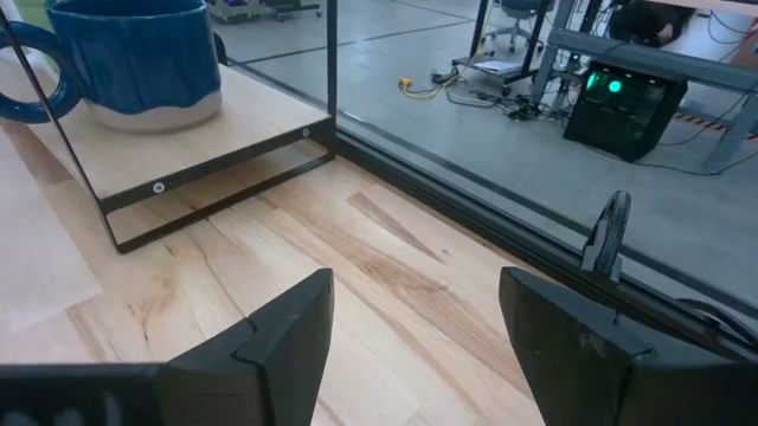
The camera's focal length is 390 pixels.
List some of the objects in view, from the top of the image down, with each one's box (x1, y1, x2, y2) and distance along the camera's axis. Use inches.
1. blue mug: [0, 0, 221, 131], 10.9 in
2. gray workbench: [532, 0, 758, 173], 82.6 in
3. black metal shelf rack: [0, 0, 338, 253], 14.4 in
4. black computer tower: [564, 59, 687, 162], 89.9 in

